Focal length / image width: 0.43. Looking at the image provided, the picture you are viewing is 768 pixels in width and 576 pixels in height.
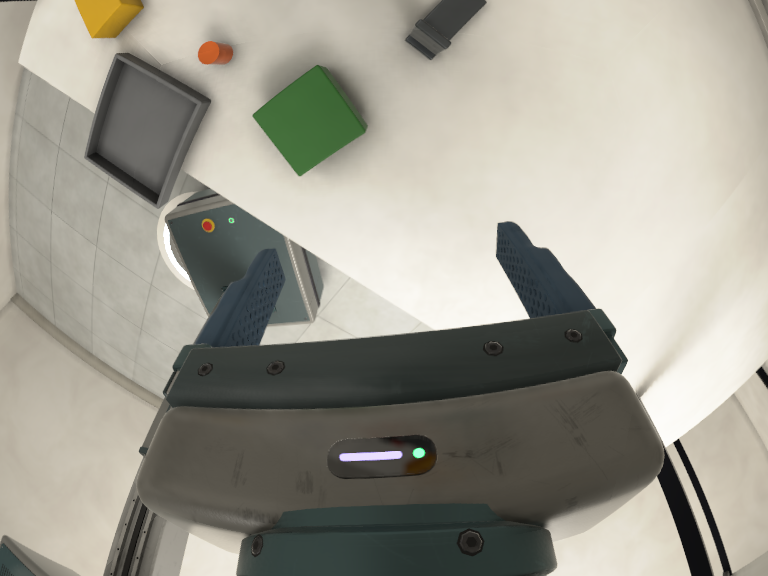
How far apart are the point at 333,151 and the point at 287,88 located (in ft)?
0.218

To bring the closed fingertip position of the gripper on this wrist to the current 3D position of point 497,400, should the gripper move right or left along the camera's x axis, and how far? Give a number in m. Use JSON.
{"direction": "right", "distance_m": 0.020}

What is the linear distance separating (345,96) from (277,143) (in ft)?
0.231

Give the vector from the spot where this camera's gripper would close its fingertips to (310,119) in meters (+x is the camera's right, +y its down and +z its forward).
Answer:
(-0.061, -0.117, 0.075)

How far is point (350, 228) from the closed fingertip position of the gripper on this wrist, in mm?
184

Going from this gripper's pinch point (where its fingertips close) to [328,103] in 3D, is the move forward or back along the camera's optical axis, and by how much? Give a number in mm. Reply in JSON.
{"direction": "forward", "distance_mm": 68}

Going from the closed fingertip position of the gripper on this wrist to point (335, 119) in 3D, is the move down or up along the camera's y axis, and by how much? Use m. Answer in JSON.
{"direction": "up", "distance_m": 0.116}

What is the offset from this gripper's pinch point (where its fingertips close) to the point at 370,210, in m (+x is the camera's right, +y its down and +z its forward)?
(-0.015, -0.060, 0.164)

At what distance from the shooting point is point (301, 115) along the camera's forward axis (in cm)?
23.6

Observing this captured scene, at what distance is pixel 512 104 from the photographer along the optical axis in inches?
10.29

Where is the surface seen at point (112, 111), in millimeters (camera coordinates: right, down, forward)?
(-300, -195, 240)

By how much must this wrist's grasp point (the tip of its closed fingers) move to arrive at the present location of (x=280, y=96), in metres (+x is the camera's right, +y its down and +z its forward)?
(-0.085, -0.135, 0.062)

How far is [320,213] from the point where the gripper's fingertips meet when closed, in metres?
0.187

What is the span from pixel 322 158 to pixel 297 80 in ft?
0.230

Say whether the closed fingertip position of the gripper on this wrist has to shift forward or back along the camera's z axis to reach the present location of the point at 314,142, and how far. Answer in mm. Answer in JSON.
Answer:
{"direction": "forward", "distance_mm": 86}

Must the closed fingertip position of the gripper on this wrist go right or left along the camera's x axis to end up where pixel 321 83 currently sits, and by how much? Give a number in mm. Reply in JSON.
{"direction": "left", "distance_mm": 50}

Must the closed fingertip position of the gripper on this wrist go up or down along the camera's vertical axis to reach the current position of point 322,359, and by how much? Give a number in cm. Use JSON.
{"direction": "down", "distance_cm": 3.5}

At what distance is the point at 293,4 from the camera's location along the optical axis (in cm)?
20.7

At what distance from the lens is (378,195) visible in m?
0.318

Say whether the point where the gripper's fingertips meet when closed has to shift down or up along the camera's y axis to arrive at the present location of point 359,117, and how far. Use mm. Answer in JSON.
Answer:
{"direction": "up", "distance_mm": 126}
